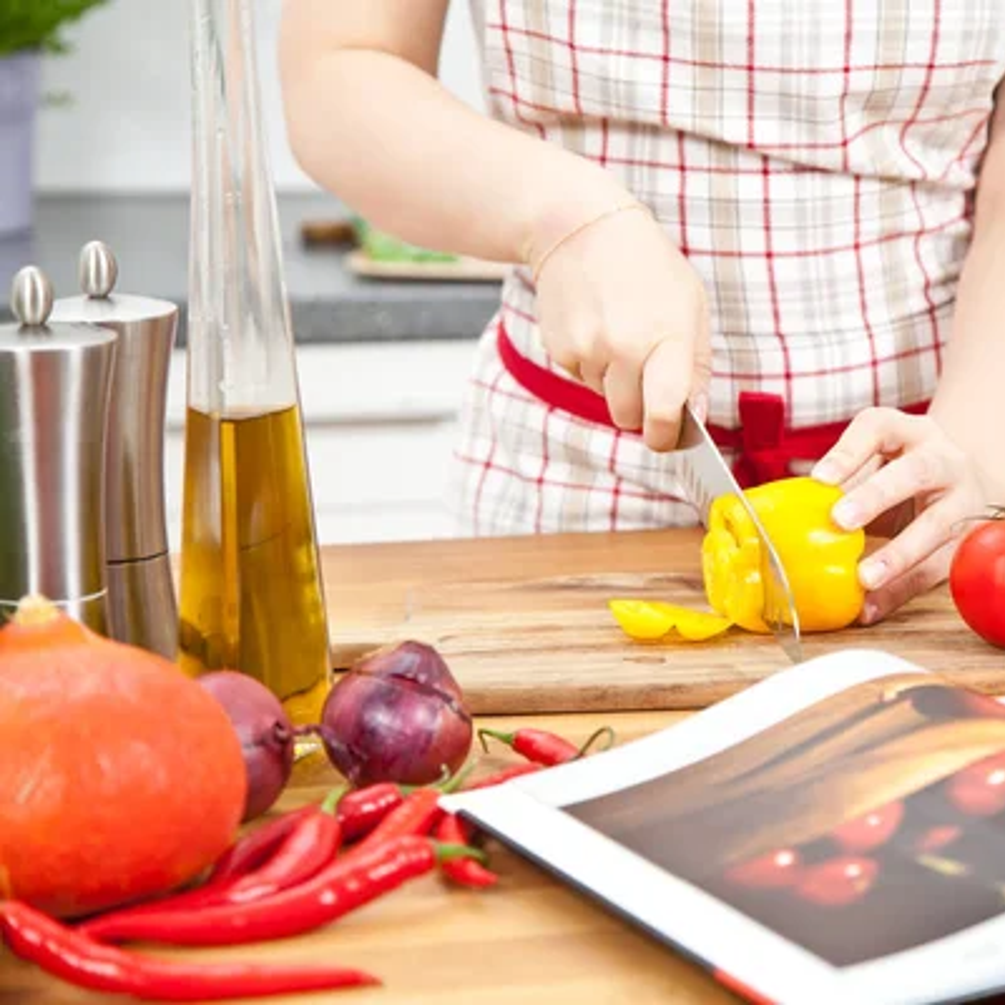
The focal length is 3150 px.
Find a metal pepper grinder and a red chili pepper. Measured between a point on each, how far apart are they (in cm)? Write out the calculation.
Metal pepper grinder: at (134, 453), depth ≈ 124.4 cm
Red chili pepper: at (300, 898), depth ≈ 110.5 cm
Gap in the image plane ≈ 18.0 cm
Depth gap = 124.4 − 110.5 = 13.9 cm
Total distance = √(gap in the image plane² + depth gap²) = √(18.0² + 13.9²) = 22.7 cm
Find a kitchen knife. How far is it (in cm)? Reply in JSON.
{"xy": [709, 491], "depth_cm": 151.1}
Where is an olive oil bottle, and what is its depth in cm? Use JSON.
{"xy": [252, 559], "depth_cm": 129.2}
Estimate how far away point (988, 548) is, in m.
1.420
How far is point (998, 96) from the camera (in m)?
1.750
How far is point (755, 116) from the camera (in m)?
1.661
